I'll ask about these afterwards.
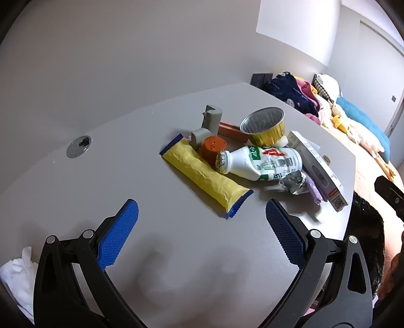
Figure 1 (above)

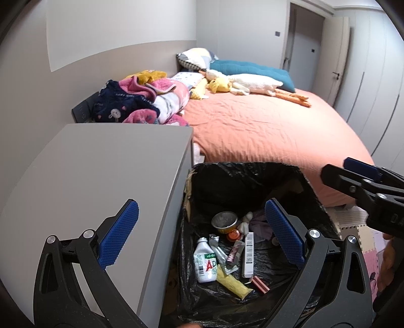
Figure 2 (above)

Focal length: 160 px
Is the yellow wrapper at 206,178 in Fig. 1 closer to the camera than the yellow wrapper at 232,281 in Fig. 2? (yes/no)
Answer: yes
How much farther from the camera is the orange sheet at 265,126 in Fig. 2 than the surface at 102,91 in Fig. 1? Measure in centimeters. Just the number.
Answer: 67.8
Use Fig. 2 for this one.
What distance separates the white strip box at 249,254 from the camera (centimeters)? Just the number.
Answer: 38.2
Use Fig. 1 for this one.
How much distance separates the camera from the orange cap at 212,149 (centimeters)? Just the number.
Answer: 22.4
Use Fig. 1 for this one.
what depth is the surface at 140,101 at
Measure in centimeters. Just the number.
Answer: 33.0
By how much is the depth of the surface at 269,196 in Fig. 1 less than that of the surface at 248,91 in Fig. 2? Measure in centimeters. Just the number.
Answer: 109.3
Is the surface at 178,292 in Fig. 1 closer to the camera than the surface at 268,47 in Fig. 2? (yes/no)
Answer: yes
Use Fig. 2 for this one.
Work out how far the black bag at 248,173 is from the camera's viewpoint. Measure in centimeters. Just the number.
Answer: 41.0
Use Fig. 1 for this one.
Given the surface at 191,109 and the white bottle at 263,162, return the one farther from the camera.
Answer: surface at 191,109
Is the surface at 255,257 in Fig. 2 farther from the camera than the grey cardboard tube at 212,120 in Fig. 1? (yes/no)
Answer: yes
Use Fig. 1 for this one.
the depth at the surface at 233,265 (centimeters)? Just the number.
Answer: 14.6
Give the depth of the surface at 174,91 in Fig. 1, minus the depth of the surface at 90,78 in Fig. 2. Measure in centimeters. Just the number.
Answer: -8.6
